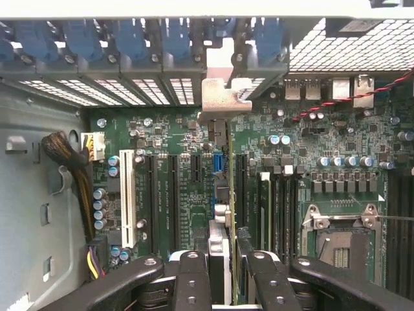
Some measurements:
How far is the gpu at (227, 259) from me, looking through this camera (centimetres)?

Approximately 12.1 cm.

What is the distance between the surface at (333, 182) and the gpu at (227, 259), measured point to point (centimetres)?

Estimated: 16.0 cm.

How far into the scene is the surface at (76, 237), counting from the camera (centimetres)?

The surface at (76, 237) sits about 21.6 cm away.

distance camera the surface at (32, 142)
(in centimetres)

About 16.2 cm from the camera.

